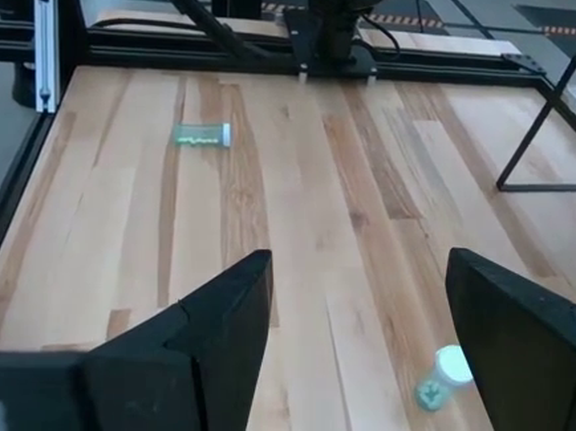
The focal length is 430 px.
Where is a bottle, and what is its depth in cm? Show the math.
Pixel: (193, 134)
Opposite edges: (174, 135), (230, 135)
Apparent size = 230 − 174 = 56 px
True size ≈ 6.7 cm
Depth = focal length × true size ÷ apparent size = 430 × 6.7 ÷ 56 = 51.4 cm
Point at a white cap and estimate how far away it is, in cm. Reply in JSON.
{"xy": [450, 362], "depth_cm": 29.2}
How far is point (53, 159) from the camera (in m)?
0.45
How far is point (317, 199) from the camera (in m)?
0.47
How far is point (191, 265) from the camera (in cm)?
38.5
